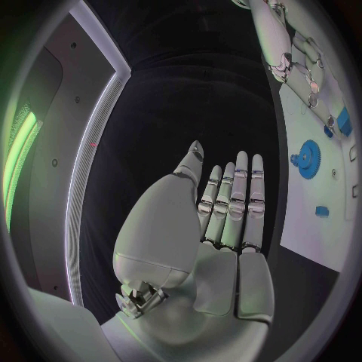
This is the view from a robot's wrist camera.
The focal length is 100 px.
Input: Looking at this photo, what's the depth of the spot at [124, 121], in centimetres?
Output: 87.9 centimetres.
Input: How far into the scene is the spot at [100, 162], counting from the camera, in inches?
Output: 34.1 inches.
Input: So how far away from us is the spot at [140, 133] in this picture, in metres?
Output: 0.784 metres.
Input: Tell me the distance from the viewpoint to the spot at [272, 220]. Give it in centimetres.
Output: 41.0 centimetres.
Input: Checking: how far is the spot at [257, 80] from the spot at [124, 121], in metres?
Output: 1.285 metres.
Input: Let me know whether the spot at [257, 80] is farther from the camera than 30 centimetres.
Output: Yes.
